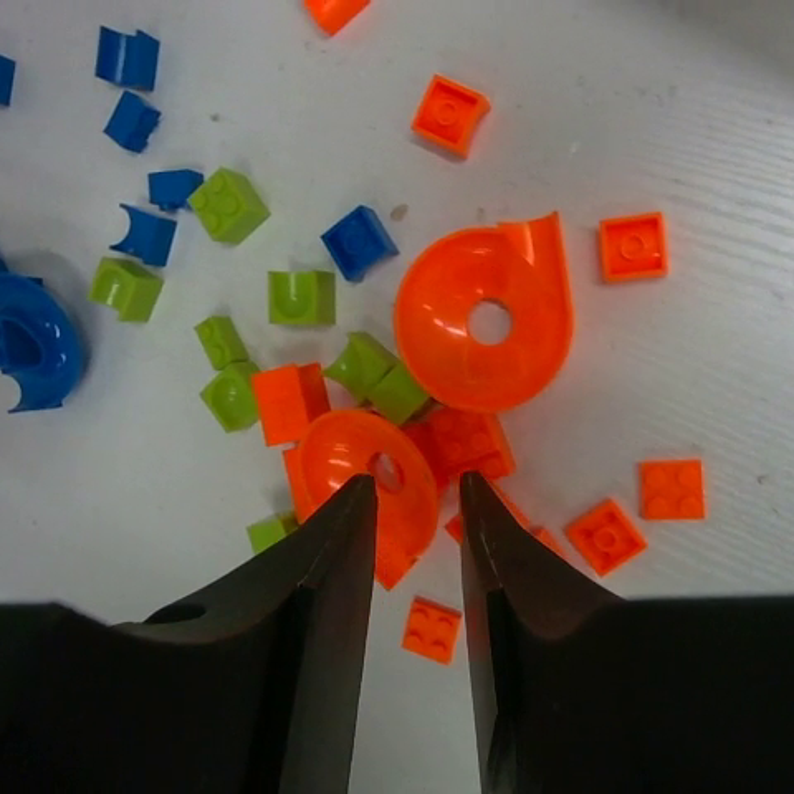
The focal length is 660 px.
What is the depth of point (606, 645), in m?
0.036
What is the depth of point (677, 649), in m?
0.032
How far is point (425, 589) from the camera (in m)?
0.202
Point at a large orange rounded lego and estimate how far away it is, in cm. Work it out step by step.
Pixel: (508, 265)
Opposite edges: (469, 231), (500, 410)
Span in pixels = √((500 - 469)² + (410 - 231)²) = 182 px
Actual span ≈ 4.7 cm
Depth = focal length · actual span / span in pixels = 660 · 4.7 / 182 = 17.0 cm
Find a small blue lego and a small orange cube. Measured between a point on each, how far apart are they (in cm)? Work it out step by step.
Small blue lego: pixel (358, 240), depth ≈ 18.8 cm
Small orange cube: pixel (632, 255), depth ≈ 16.7 cm
Difference in the image plane ≈ 7.3 cm
Depth difference = 18.8 - 16.7 = 2.1 cm
Distance = √(difference in the image plane² + depth difference²) = √(7.3² + 2.1²) = 7.6 cm
